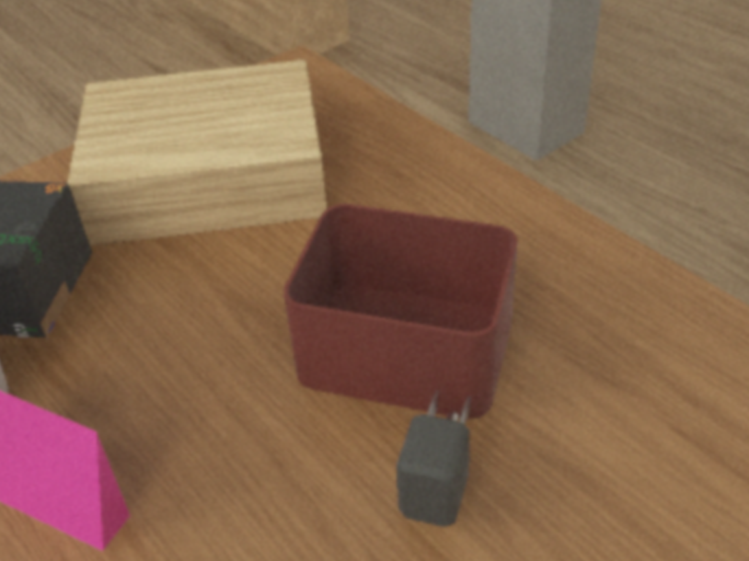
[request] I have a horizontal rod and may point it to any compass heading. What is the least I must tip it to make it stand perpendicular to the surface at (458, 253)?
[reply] 0 degrees
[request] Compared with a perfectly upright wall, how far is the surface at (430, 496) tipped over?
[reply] 0 degrees
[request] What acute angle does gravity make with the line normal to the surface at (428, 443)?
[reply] 0 degrees
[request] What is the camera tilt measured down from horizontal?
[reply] 43 degrees
